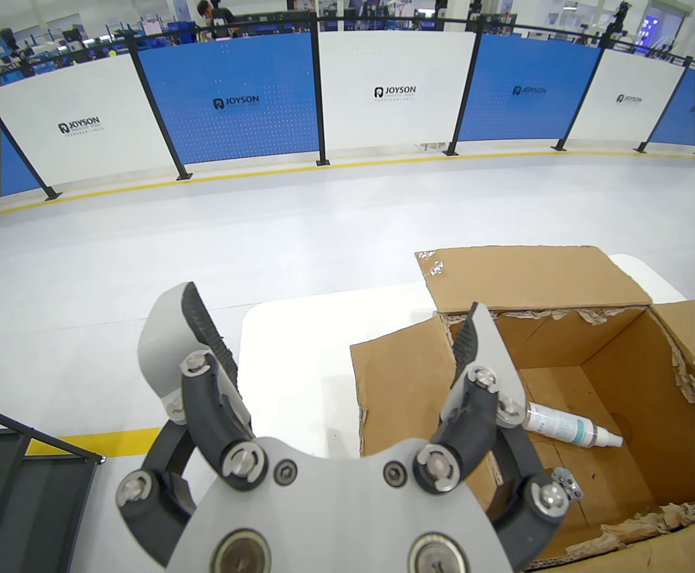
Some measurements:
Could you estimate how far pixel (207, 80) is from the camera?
2.08 m.

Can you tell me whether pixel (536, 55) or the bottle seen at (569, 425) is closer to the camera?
The bottle seen at (569, 425).

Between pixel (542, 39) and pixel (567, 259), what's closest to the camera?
Pixel (567, 259).

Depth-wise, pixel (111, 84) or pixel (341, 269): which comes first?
Pixel (341, 269).

